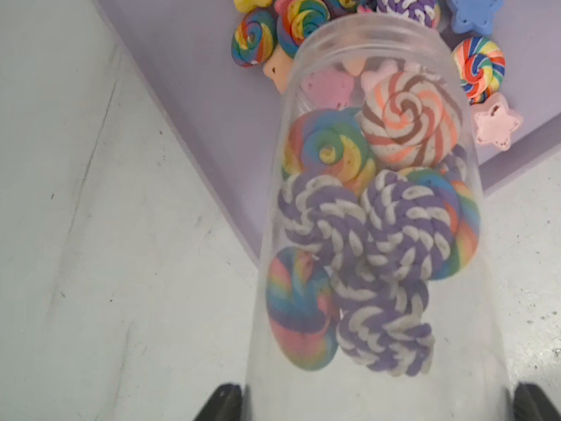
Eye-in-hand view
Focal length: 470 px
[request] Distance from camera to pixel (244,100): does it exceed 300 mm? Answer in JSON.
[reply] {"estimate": false}
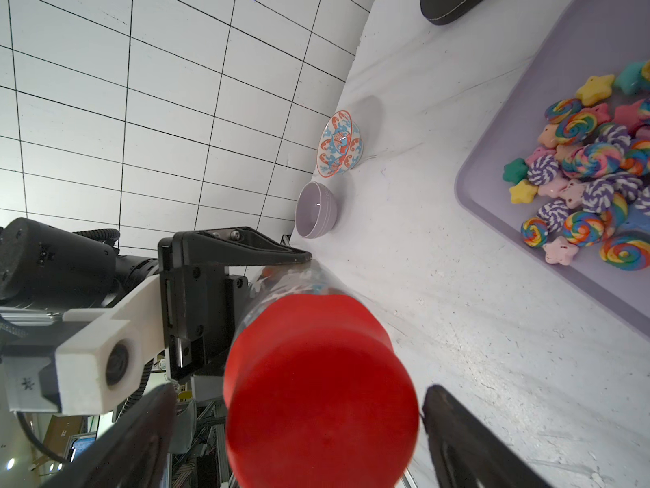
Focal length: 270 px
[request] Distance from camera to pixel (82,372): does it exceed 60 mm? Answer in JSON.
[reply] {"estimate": true}
